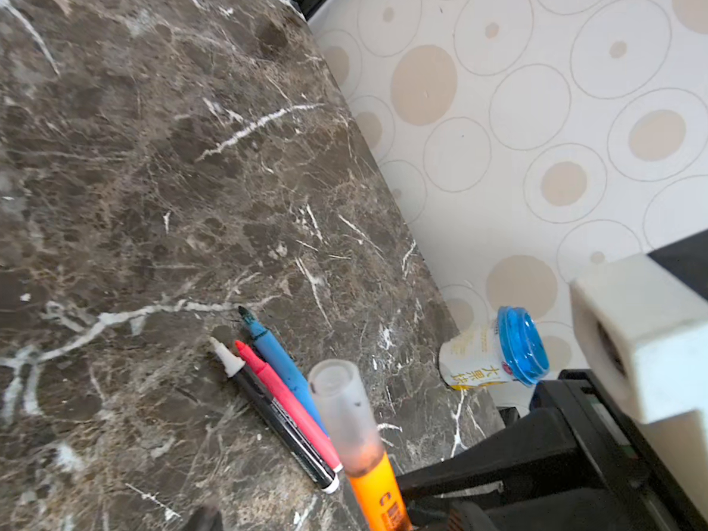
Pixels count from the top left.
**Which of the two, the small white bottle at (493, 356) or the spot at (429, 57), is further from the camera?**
The spot at (429, 57) is further away.

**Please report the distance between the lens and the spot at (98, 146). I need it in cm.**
Somewhere near 25.9 cm.

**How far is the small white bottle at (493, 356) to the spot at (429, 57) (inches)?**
About 16.8 in.

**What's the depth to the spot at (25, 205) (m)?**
About 0.208 m from the camera.

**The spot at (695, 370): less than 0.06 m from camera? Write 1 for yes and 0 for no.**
0

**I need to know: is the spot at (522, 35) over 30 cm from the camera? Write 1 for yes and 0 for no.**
1

